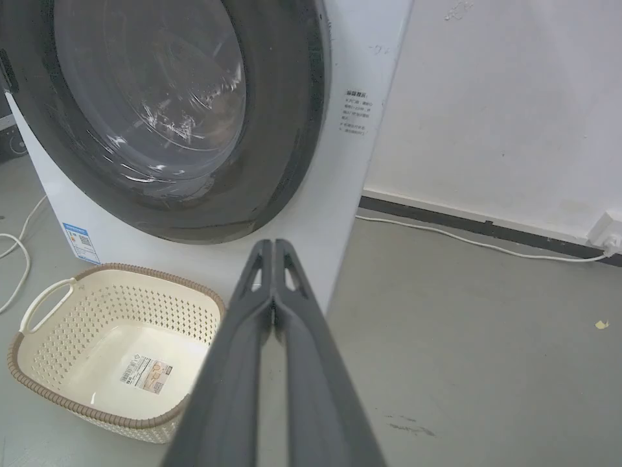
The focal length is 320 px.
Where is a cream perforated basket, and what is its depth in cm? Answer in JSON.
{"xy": [109, 355], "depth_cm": 60.3}
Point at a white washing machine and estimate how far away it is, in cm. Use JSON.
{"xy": [199, 104], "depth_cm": 45.5}
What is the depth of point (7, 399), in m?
0.54
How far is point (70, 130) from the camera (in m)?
0.49
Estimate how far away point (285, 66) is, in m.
0.30
